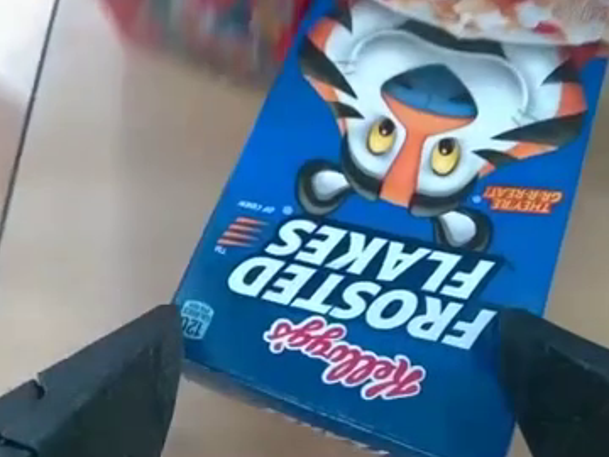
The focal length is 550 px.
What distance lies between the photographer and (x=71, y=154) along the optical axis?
0.699 ft

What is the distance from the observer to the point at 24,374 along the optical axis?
0.19 m

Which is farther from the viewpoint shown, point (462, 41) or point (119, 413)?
point (462, 41)

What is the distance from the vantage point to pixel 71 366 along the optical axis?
3.15 inches

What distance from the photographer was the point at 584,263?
172 mm

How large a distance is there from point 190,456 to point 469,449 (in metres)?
0.11

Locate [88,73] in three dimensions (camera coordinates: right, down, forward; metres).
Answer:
(-0.090, -0.064, 0.229)

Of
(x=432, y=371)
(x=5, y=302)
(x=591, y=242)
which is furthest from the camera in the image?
(x=5, y=302)

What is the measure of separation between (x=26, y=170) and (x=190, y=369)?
137 mm

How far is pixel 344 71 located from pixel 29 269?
13.9cm

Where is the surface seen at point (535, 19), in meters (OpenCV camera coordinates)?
(0.061, -0.055, 0.148)

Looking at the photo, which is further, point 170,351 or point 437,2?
point 437,2

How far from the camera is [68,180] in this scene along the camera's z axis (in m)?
0.21

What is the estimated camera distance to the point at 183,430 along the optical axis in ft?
0.60

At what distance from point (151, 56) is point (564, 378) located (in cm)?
19.8

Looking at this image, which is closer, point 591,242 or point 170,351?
point 170,351

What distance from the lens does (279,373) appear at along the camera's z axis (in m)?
0.11

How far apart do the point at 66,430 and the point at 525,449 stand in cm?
15.5

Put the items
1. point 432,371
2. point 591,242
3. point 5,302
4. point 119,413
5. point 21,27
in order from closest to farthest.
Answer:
1. point 119,413
2. point 432,371
3. point 591,242
4. point 5,302
5. point 21,27

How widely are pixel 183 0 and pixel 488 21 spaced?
9.6 centimetres

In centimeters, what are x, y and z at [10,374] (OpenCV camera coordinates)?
(-10.5, 5.2, 19.2)

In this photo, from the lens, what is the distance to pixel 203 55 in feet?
0.66

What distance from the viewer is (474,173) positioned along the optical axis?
129mm
